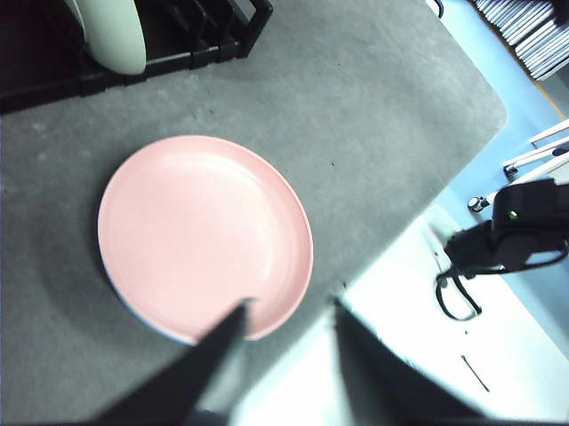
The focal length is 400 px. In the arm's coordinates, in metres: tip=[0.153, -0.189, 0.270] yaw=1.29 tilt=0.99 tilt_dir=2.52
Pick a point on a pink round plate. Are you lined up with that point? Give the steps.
Pink round plate: pixel (205, 234)
Spot straight below the gripper: (149, 403)
Offset right in the picture ≈ 0.024 m
Offset up in the picture ≈ 0.147 m
Picture right, in the arm's axes = (cos(yaw), sin(yaw)) = (cos(1.29), sin(1.29)) = (0.277, 0.961)
Picture up, in the arm's axes = (-sin(yaw), cos(yaw)) = (-0.961, 0.277)
Move = offset right * picture right + offset up * picture up = 0.024 * (0.277, 0.961) + 0.147 * (-0.961, 0.277) = (-0.135, 0.064) m
Goal = tip + move = (0.153, -0.189) + (-0.135, 0.064) = (0.018, -0.125) m
Length of the move = sqrt((-0.135)^2 + 0.064^2) = 0.149 m
Lined up (within 0.02 m)? 0.149 >= 0.02, so no
